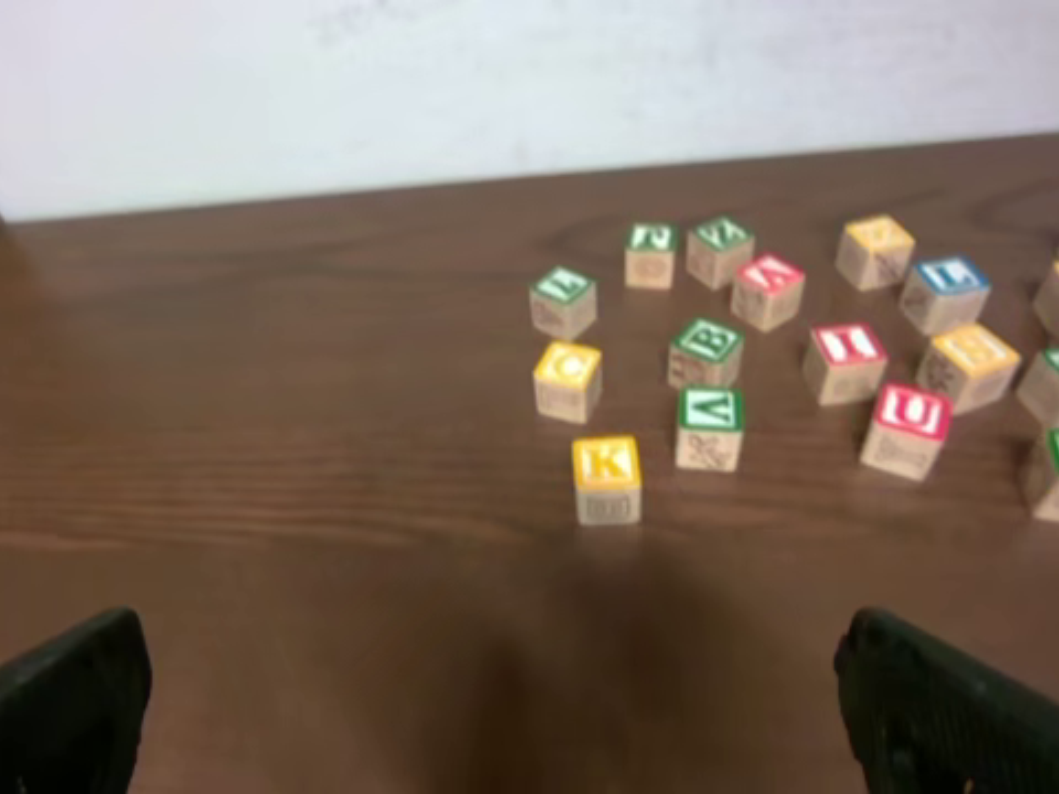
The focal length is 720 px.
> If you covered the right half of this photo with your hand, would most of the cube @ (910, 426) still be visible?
no
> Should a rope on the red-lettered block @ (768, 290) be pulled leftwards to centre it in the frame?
yes
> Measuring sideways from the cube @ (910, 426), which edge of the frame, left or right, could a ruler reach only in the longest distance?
left
